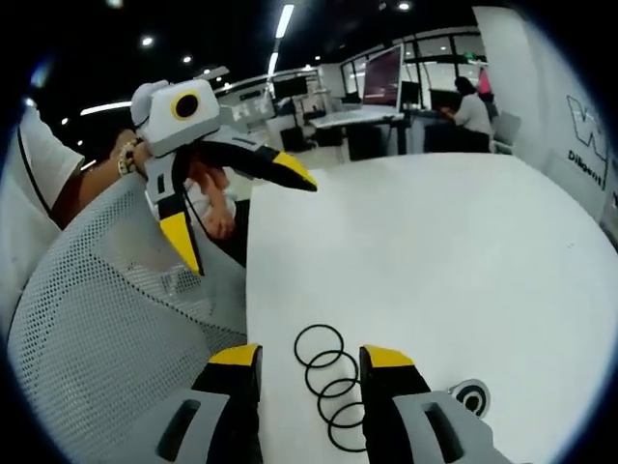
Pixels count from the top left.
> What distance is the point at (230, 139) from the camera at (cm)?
Depth: 16.8 centimetres.
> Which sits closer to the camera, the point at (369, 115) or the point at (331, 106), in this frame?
The point at (369, 115), it seems.
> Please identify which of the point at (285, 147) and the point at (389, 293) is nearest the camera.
I'd say the point at (389, 293).
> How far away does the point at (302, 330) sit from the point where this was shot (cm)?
About 17.8 centimetres from the camera.
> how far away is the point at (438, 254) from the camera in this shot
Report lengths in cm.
21.6 centimetres, roughly.
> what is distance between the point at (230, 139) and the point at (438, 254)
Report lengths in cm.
Somewhere around 26.6 centimetres.
